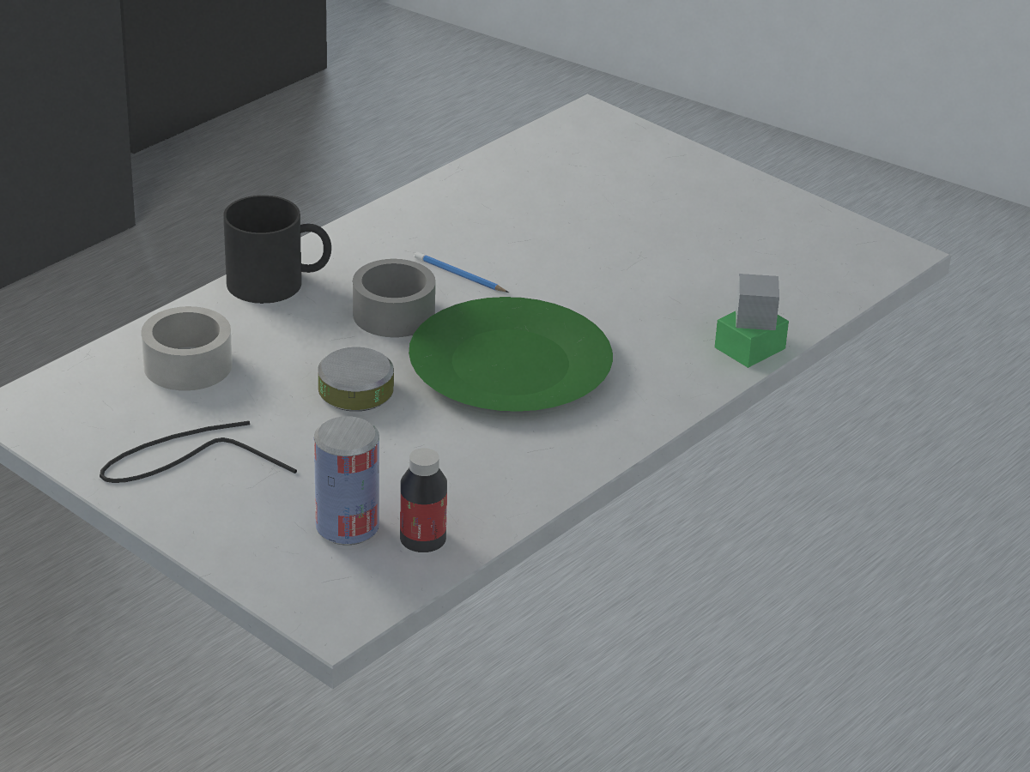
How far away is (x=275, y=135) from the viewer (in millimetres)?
5004

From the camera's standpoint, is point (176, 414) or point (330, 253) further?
point (330, 253)

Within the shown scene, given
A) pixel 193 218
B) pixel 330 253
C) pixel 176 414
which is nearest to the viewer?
pixel 176 414

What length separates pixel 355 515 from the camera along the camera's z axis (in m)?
2.343

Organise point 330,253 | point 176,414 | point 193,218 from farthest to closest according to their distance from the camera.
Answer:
point 193,218, point 330,253, point 176,414

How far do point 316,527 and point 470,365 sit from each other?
345 millimetres

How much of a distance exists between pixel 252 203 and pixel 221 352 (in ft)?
0.823

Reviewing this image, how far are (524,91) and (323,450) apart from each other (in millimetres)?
3006

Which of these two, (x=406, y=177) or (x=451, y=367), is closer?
(x=451, y=367)

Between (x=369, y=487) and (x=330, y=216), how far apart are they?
2.449 metres

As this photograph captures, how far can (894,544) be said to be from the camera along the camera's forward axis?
3.904 meters

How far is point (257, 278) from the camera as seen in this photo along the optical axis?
2.717 meters

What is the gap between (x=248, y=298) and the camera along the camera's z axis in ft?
8.975

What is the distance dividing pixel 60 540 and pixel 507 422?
149.9 centimetres

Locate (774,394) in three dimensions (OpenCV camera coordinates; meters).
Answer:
(0.481, 0.015, 4.259)

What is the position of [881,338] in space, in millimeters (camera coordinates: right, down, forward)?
(705, -92, 4425)

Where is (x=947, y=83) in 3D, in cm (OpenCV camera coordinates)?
(90.8, -63.5, 482.7)

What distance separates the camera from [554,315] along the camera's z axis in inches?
106.79

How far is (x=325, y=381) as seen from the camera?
2.554 m

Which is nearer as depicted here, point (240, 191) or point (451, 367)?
point (451, 367)

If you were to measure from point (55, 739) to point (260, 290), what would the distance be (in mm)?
1042

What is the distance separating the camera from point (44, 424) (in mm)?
2523

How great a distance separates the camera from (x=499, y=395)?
2.590 meters
